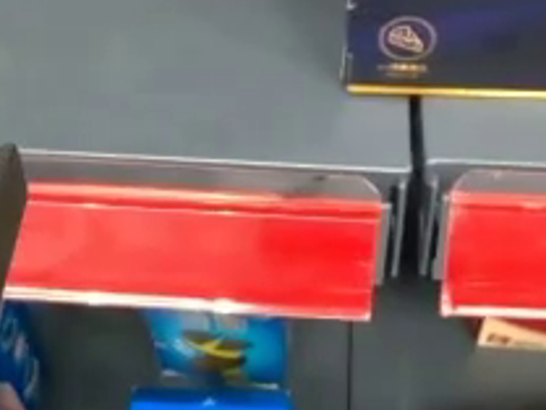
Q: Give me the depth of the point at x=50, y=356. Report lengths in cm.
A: 63.0 cm
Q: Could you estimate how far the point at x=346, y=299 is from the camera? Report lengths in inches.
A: 9.9 in
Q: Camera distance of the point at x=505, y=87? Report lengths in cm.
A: 25.1 cm
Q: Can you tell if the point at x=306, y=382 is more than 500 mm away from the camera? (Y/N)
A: Y
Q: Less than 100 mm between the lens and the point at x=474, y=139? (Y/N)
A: N
